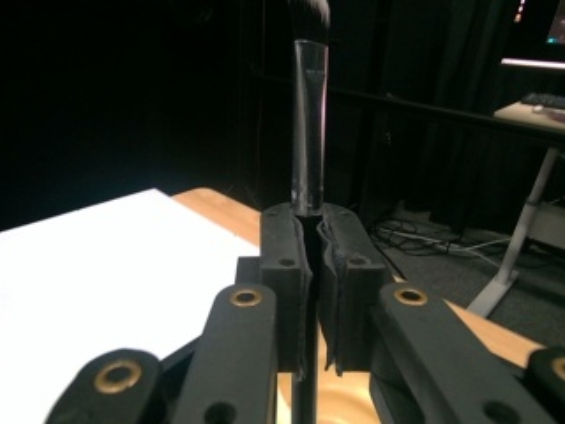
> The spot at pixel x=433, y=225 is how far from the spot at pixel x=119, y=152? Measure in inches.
approximately 64.3 in
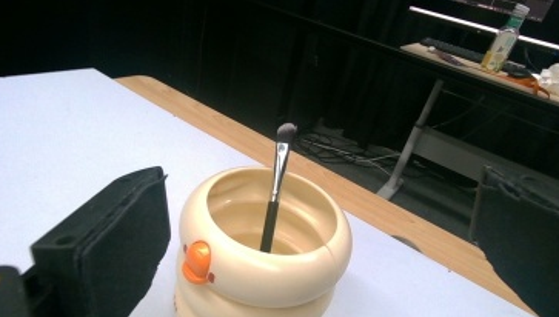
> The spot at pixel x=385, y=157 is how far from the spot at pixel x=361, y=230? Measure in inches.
approximately 71.3 in
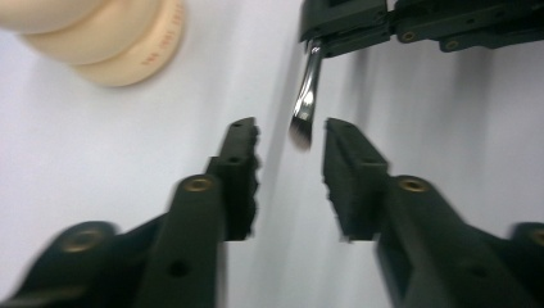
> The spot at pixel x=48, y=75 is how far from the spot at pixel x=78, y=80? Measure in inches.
approximately 1.4 in
